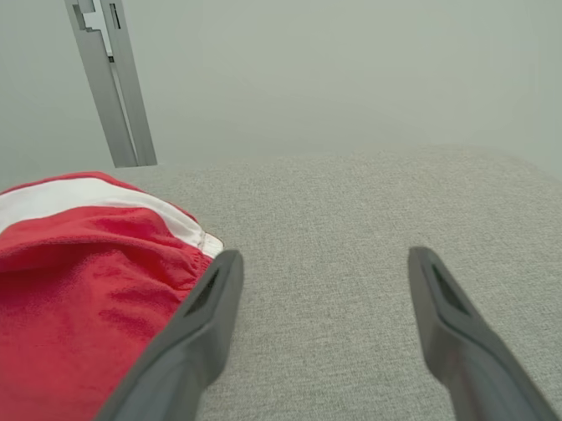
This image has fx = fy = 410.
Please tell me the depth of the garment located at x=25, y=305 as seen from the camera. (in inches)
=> It's about 6.8 inches away.
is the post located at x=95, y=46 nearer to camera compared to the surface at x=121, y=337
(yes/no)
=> No.
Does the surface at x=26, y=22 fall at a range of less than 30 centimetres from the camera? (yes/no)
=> No.
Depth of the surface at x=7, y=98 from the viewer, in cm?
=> It's about 69.2 centimetres away.
